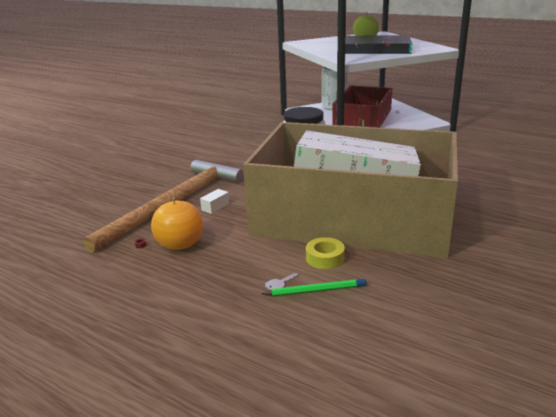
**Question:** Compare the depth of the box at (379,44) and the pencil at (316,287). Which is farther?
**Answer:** The box.

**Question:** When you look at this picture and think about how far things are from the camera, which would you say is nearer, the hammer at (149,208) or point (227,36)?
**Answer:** The hammer at (149,208).

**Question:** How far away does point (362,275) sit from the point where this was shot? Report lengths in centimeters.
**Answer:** 70.5 cm.

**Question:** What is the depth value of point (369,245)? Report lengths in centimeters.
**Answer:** 76.1 cm.

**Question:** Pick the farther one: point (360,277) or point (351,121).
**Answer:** Point (351,121).

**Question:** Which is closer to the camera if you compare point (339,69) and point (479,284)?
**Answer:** Point (479,284).

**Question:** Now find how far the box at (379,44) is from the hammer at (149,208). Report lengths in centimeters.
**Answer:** 60.5 cm.

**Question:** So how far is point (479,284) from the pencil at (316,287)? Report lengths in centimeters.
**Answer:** 21.4 cm.

